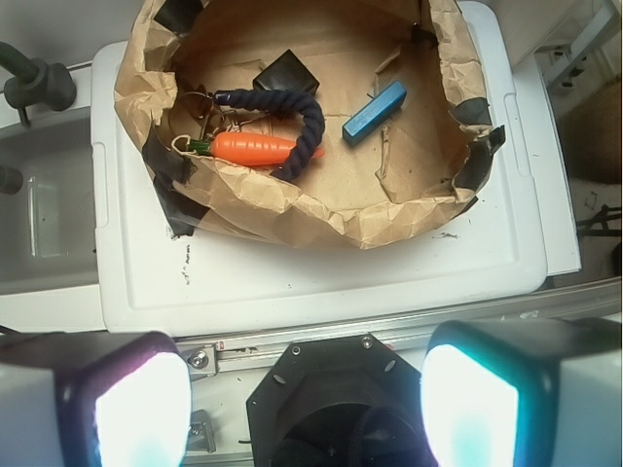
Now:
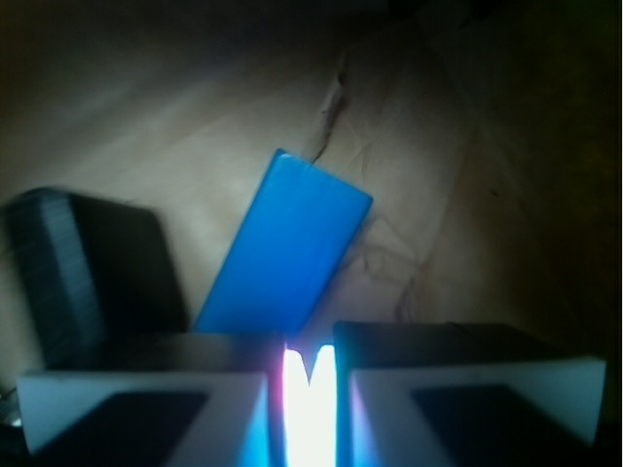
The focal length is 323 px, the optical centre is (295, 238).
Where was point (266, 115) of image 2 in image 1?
[361, 55]
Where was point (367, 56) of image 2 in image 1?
[400, 50]
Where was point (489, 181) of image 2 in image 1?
[424, 102]
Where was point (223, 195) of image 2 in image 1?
[336, 74]
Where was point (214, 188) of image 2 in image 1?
[334, 71]
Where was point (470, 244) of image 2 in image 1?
[411, 120]
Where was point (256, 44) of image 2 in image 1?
[367, 33]
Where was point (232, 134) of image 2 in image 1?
[347, 57]
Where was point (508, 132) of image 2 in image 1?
[436, 89]
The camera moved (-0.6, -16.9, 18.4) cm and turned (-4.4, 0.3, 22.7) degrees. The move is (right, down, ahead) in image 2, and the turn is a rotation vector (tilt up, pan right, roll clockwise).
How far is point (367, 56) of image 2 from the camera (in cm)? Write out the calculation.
In image 1: (400, 50)
Lens distortion: too large to triangulate
Depth ≈ 10.2 cm
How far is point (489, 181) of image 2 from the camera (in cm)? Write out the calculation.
In image 1: (424, 102)
Lens distortion: small
With the camera's turn undone = (424, 102) rotated by (4.4, -0.3, -22.7) degrees = (358, 31)
Disparity in y = 31 − 181 = -150 px
Pixels from centre = 31 − 238 = -207 px
Depth = (focal length × move down − pixels from centre × move ahead) / disparity = (323 × (-16.9) − (-207) × 18.4) / (-150) = (-5458.7 − (-3808.8)) / (-150) = -1649.9 / (-150) = 11.0 cm
